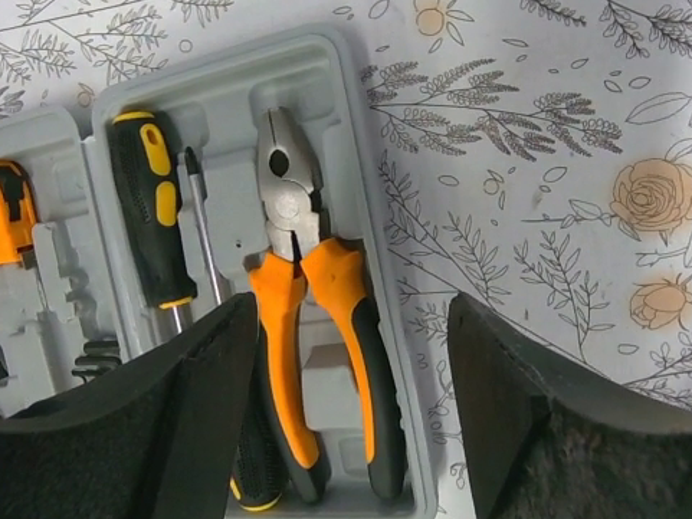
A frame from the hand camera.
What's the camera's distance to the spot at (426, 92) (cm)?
I'd estimate 21.6 centimetres.
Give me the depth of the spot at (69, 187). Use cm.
It's roughly 27.4 centimetres from the lens.
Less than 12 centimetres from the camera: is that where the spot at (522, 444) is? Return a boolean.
True
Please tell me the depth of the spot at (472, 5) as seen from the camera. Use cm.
It's about 20.5 centimetres away.
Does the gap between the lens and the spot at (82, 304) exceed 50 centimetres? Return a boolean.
False
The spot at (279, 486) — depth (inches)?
I'd say 9.6 inches.
